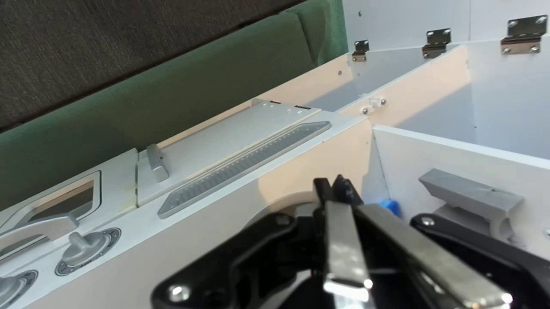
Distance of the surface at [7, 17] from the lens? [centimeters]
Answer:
81.7 cm
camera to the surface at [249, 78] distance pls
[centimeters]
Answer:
68.0 cm
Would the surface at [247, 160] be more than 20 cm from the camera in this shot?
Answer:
Yes
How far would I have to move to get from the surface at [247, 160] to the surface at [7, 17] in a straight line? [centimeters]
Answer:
90.5 cm
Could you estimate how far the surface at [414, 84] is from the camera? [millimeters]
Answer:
437 mm
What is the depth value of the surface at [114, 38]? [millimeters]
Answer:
924 mm
